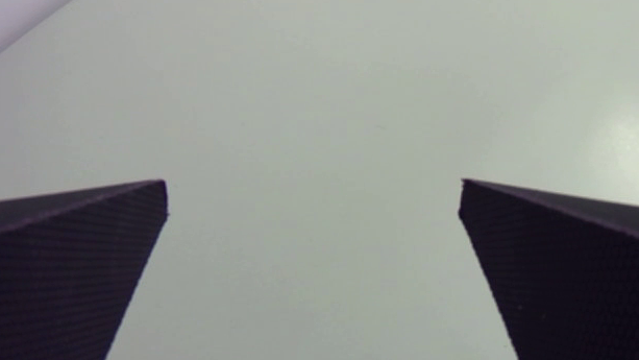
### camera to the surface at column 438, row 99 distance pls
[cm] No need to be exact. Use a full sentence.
The distance from the camera to the surface at column 438, row 99 is 31cm.

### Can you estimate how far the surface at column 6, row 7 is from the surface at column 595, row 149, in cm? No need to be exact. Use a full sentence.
From the surface at column 595, row 149 to the surface at column 6, row 7 it is 65cm.

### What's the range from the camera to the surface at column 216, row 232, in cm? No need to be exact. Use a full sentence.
The surface at column 216, row 232 sits 31cm from the camera.

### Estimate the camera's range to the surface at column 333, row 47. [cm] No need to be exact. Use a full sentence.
The camera sees the surface at column 333, row 47 at a depth of 36cm.

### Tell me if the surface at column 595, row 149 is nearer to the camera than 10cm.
No.

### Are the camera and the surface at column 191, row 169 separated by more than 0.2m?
Yes.

